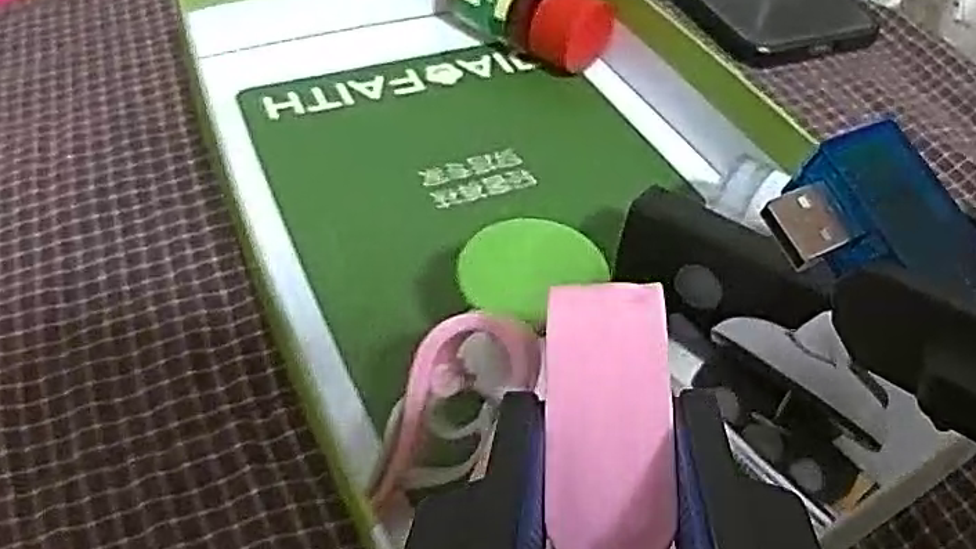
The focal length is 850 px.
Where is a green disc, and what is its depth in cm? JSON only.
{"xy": [531, 266], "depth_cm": 18.3}
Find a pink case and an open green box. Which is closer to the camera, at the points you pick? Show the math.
Pink case: at (603, 434), depth ≈ 10.3 cm
Open green box: at (273, 210), depth ≈ 22.1 cm
Depths: 10.3 < 22.1
Answer: pink case
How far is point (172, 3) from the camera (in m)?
0.302
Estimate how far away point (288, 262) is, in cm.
20.8
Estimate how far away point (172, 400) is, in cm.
17.6
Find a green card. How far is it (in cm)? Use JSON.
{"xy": [437, 199], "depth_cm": 23.6}
